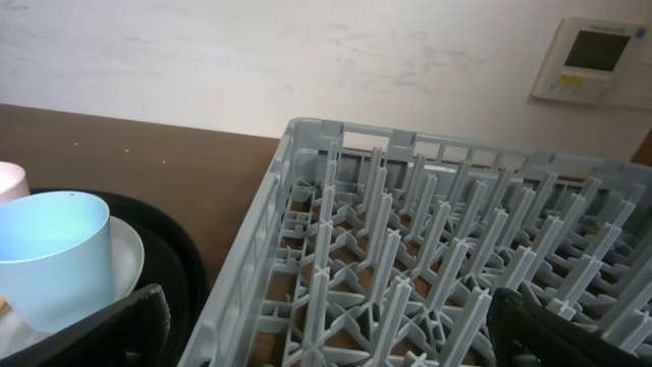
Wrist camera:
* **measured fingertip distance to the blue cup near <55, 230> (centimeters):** 26.4
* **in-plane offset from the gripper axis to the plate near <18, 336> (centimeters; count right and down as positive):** -22.2, 13.0
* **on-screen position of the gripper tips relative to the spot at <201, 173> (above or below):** below
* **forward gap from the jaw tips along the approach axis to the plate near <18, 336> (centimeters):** 9.8
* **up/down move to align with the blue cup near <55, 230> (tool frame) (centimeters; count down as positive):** 6.9
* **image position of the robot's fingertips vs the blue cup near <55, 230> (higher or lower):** lower
